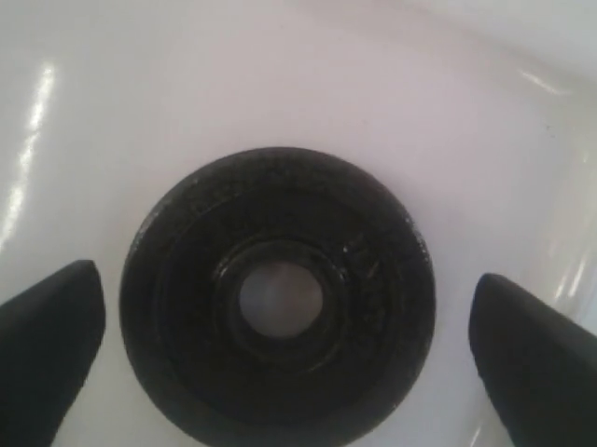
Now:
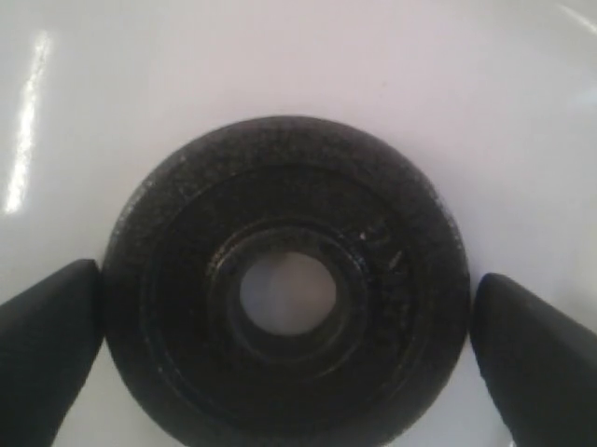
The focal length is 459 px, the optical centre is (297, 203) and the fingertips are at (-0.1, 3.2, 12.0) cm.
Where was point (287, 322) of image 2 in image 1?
[279, 327]
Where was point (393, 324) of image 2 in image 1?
[370, 326]
